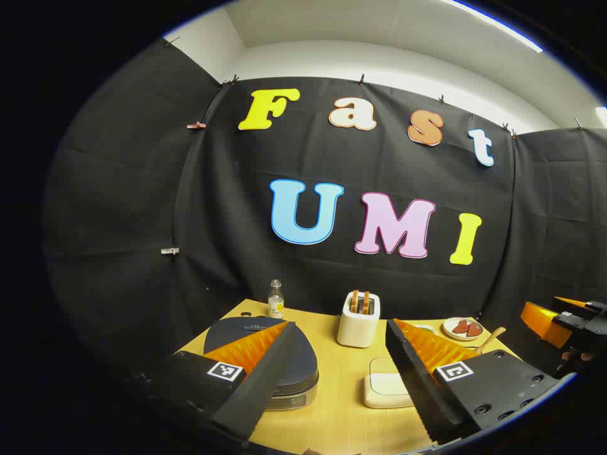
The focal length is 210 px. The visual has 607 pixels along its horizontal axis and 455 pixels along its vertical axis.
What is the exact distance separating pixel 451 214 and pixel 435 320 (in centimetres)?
58.7

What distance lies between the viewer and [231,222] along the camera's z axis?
920 millimetres

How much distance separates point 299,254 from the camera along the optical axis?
2.946 ft

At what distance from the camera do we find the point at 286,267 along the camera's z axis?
904 mm

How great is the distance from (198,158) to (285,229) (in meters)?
0.670

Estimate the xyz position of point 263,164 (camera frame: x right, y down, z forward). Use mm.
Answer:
(-203, -345, 938)

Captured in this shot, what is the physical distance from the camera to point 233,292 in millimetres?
934

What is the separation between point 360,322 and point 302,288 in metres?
0.386

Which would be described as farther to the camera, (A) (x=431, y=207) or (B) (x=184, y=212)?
(B) (x=184, y=212)

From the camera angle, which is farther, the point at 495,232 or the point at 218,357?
the point at 495,232

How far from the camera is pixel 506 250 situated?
2.128 feet

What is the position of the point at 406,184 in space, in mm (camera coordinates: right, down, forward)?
(459, -230, 814)

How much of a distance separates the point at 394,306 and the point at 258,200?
2.824 feet

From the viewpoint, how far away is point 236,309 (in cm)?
79.0

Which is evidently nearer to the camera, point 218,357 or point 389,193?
point 218,357

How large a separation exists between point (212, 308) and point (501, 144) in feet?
6.545

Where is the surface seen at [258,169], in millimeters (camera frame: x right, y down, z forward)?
(-230, -318, 942)

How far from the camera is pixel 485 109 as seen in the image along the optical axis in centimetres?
62.9

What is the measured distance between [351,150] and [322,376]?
1011 mm

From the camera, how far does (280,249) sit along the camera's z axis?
911mm

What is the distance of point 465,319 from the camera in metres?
0.598
